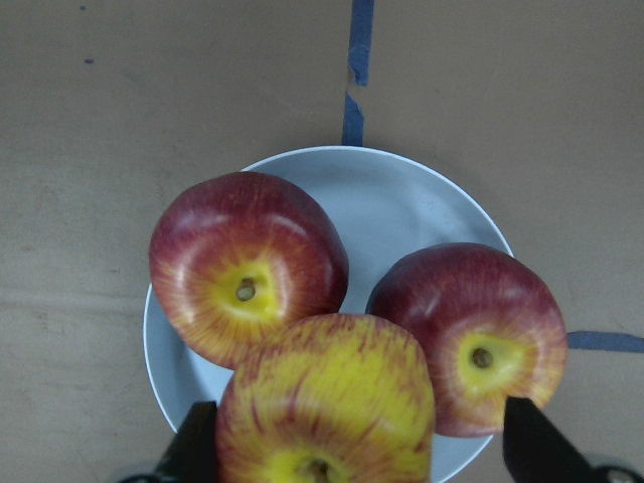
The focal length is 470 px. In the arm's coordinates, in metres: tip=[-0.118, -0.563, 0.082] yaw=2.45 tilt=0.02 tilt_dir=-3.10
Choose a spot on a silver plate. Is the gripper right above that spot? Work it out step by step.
Silver plate: pixel (403, 201)
Going straight down, the gripper lands at: (346, 337)
Offset right in the image ~ 0.028 m
Offset up in the image ~ 0.071 m
Image right, in the arm's axes = (cos(yaw), sin(yaw)) = (cos(2.45), sin(2.45)) = (-0.770, 0.638)
Image up, in the arm's axes = (-sin(yaw), cos(yaw)) = (-0.638, -0.770)
Move = offset right * image right + offset up * image up = 0.028 * (-0.770, 0.638) + 0.071 * (-0.638, -0.770) = (-0.067, -0.037) m
New position = tip + move = (-0.118, -0.563) + (-0.067, -0.037) = (-0.185, -0.600) m
Length of the move = sqrt((-0.067)**2 + (-0.037)**2) = 0.077 m
Lined up (within 0.02 m)? 0.077 >= 0.02, so no
